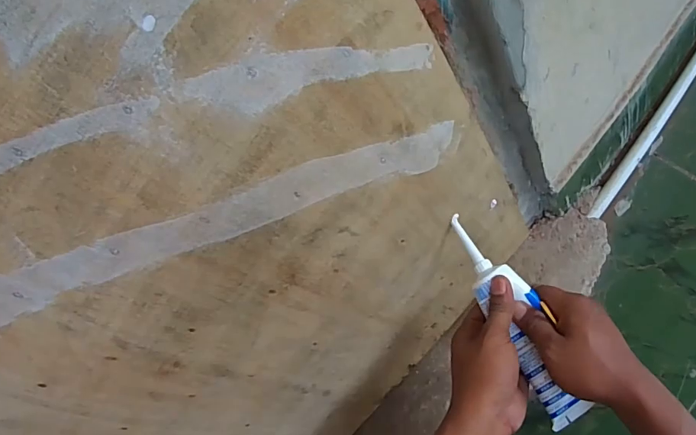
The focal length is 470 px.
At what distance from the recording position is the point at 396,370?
23.20 inches

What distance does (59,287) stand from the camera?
9.20 inches

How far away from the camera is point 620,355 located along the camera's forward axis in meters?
0.322

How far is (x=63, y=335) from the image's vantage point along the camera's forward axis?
25.0cm

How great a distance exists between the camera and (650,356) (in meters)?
0.499

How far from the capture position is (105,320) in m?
0.268

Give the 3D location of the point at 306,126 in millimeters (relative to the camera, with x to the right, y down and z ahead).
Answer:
(-27, -57, 291)

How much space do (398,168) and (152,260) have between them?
196 millimetres

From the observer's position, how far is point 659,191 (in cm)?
56.1

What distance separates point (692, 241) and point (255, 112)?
0.580 metres

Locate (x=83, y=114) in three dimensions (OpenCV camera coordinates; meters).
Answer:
(-0.131, -0.047, 0.200)

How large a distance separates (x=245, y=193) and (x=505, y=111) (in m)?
0.274

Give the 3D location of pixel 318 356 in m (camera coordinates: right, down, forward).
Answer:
(-0.032, 0.136, 0.449)

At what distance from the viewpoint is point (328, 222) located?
35.1 cm

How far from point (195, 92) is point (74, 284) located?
0.430 ft

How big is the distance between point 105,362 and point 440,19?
13.44 inches

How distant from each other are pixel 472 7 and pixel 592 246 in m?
0.399

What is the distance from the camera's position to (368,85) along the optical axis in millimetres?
300
